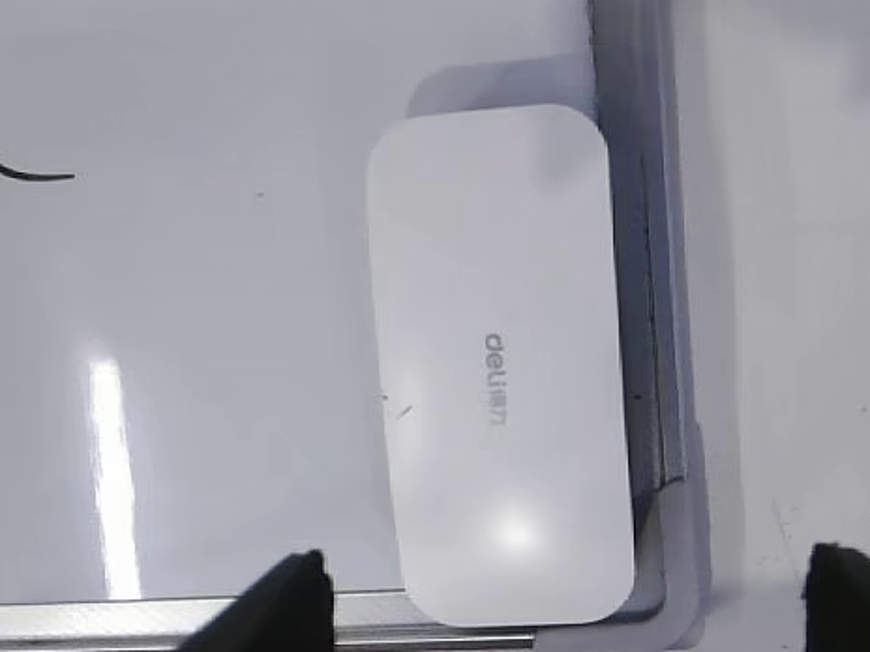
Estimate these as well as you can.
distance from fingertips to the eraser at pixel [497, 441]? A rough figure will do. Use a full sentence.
The distance separating the eraser at pixel [497, 441] from the fingertips is 11 centimetres.
